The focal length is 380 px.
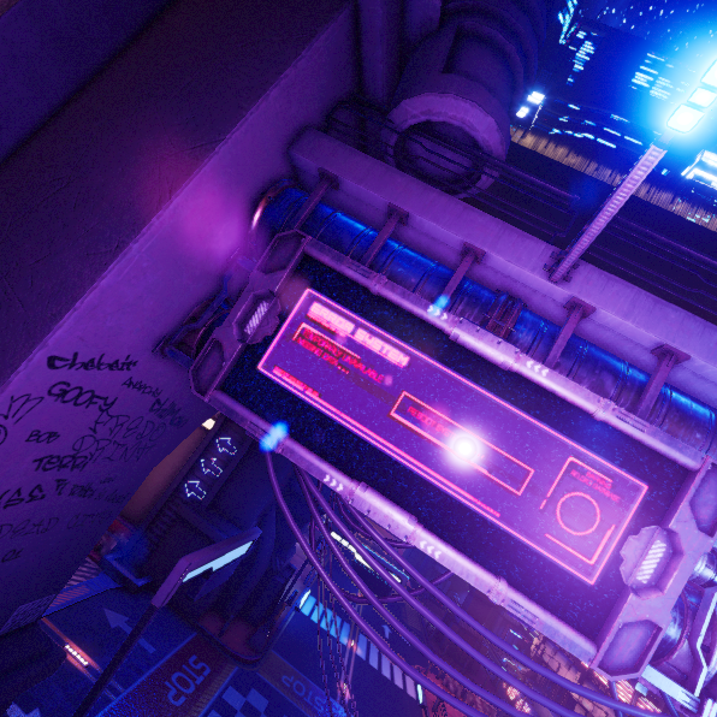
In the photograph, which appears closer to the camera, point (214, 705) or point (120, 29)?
point (120, 29)

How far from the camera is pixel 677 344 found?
579 cm

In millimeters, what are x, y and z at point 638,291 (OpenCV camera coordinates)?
(4494, -1070, 6070)

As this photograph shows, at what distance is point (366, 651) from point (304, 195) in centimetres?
3237

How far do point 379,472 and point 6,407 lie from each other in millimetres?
5083

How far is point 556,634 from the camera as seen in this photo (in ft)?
15.9

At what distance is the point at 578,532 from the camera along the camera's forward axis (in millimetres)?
5097

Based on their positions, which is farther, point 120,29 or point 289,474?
point 289,474

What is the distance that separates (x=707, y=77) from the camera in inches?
135

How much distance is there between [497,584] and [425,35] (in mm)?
9848

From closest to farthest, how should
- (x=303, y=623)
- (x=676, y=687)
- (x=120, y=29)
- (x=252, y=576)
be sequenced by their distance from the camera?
(x=676, y=687) → (x=120, y=29) → (x=252, y=576) → (x=303, y=623)

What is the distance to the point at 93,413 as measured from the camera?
6611 millimetres

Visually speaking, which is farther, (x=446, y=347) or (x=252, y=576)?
(x=252, y=576)

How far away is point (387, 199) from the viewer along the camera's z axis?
6.86m

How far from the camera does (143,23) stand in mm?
6764

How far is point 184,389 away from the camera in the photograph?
8598 mm

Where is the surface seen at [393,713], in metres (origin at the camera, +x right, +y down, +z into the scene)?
(2.15, 21.27, 22.78)

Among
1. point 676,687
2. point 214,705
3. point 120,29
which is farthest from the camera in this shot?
point 214,705

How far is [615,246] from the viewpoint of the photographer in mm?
70530

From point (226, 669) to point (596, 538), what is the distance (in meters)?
20.0

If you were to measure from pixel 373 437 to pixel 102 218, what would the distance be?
507 cm

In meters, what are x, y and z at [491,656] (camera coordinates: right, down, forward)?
(16.87, 37.66, 47.90)

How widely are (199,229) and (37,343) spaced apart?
2.83 m
